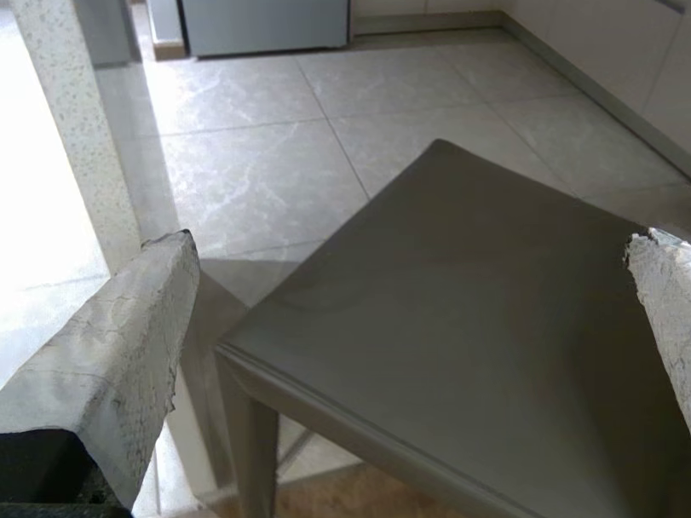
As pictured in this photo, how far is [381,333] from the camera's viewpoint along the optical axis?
1.524ft

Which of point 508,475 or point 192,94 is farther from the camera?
point 192,94

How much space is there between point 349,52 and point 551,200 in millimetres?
1791

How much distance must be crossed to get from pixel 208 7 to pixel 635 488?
2063 millimetres

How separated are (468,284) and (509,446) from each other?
16.1 cm

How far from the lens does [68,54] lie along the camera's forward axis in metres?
0.411

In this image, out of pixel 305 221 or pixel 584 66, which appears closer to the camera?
pixel 305 221

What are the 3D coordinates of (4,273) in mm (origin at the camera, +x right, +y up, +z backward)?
(-776, -35, -1283)

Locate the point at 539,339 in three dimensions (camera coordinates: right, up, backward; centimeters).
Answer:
(16.7, -6.9, -46.5)

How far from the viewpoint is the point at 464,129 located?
72.01 inches

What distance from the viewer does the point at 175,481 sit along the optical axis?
0.934 m

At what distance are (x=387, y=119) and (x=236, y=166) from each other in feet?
1.775

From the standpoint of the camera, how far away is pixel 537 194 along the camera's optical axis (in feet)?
2.005

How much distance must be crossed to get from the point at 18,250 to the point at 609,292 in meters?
1.323

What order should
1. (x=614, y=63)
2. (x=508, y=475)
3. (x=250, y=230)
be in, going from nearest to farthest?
(x=508, y=475), (x=250, y=230), (x=614, y=63)

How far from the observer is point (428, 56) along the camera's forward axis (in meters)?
2.225

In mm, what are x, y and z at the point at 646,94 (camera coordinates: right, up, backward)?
(960, 523, -1729)

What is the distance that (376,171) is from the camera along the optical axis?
64.48 inches

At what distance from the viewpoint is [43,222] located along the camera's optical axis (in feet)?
4.648

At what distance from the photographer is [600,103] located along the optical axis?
1.941 m

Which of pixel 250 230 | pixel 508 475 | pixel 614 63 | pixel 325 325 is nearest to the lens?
pixel 508 475

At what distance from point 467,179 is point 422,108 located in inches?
53.88

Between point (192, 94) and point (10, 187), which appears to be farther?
point (192, 94)
